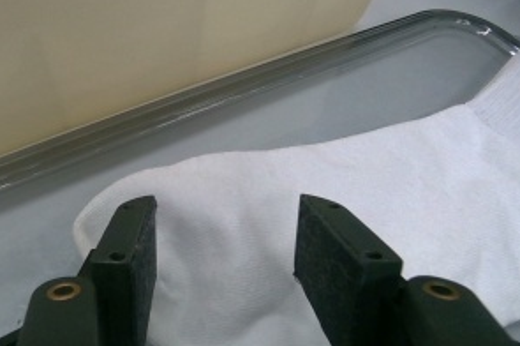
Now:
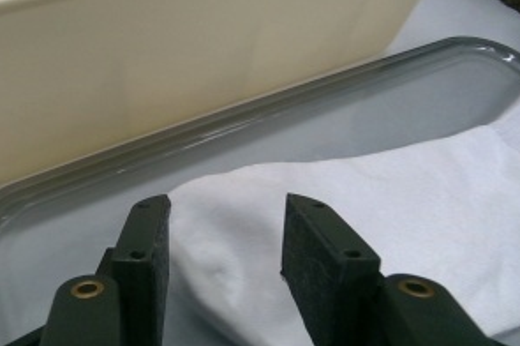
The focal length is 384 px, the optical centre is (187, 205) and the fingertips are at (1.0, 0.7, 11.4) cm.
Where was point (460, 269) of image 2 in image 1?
[435, 266]
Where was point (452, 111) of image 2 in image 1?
[428, 90]
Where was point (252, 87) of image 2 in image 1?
[206, 69]
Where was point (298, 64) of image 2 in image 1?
[257, 41]
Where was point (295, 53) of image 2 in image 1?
[252, 29]
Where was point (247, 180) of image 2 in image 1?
[193, 173]
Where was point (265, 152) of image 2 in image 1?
[221, 140]
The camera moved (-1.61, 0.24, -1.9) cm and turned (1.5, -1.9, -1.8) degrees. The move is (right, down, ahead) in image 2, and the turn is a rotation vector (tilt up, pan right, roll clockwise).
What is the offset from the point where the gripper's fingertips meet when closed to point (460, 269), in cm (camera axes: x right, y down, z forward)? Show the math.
Match in image 1: (435, 266)
Lens distortion: small
Without the rotation = (435, 266) rotated by (-1.5, 1.9, 1.8) degrees = (452, 286)
Shift in y = 286 - 269 = 17 px
Pixels from centre = 286 - 205 = 81 px
Depth = (focal length * move down - pixels from centre * move ahead) / shift = (384 * 0.24 - 81 * (-1.9)) / 17 = (92.16 - (-153.9)) / 17 = 246.06 / 17 = 14.5 cm
Right of the camera = (x - centre x) * depth / focal length = (460 - 187) * 14.5 / 384 = 10.3 cm
Down from the camera = (y - centre y) * depth / focal length = (269 - 205) * 14.5 / 384 = 2.4 cm
From the fingertips = (right, down, depth) - fingertips = (10.3, 2.4, 14.5) - (1.0, 0.7, 11.4) = (9.3, 1.7, 3.1) cm
Between the fingers? no
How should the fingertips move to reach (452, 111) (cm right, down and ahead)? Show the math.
Match in image 1: (428, 90)
Lens distortion: small
Without the rotation = (428, 90) rotated by (-1.5, 1.9, 1.8) degrees = (448, 106)
Shift in y = 106 - 111 = -5 px, too small to triangulate
Depth: about 19.3 cm
Right of the camera: about 13.5 cm
Down from the camera: about -4.8 cm
From the fingertips = (right, down, depth) - fingertips = (13.5, -4.8, 19.3) - (1.0, 0.7, 11.4) = (12.5, -5.5, 7.9) cm
Between the fingers? no
